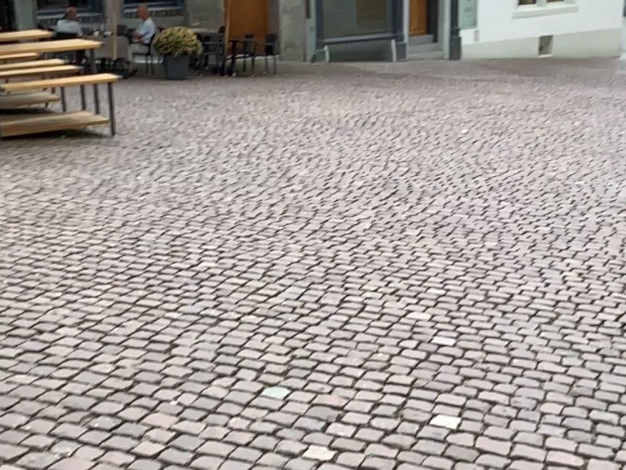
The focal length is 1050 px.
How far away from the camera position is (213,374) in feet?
13.6

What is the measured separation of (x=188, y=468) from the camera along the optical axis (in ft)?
10.8

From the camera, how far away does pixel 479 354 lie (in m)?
4.50

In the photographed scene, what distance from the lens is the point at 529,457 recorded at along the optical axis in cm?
349

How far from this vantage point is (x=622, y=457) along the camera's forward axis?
3519mm

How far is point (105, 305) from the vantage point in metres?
4.90
